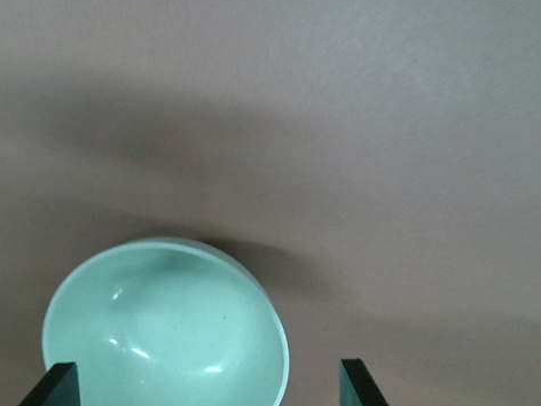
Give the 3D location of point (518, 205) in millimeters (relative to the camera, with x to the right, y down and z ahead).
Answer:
(142, 2, 264)

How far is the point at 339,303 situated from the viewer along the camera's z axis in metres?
0.279

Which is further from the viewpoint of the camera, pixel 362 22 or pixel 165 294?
pixel 165 294

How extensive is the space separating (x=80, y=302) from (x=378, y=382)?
7.70 inches

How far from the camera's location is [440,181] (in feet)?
0.853

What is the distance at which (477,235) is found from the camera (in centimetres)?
26.8

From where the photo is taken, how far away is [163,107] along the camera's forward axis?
0.249 metres

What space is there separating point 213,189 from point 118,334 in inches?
4.39

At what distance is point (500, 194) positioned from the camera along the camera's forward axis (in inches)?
10.32

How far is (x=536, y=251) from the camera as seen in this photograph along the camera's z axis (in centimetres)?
27.1

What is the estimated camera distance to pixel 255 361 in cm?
26.5

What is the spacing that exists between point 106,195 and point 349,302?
163 mm

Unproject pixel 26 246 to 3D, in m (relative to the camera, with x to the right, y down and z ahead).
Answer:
(-0.155, 0.027, 0.271)

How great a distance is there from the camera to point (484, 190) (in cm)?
26.2

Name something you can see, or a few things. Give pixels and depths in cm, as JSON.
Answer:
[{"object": "green bowl", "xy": [166, 353], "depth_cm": 28.1}]

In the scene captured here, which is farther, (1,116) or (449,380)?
(449,380)

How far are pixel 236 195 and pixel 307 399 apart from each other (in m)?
0.147

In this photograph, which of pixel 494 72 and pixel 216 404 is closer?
pixel 494 72
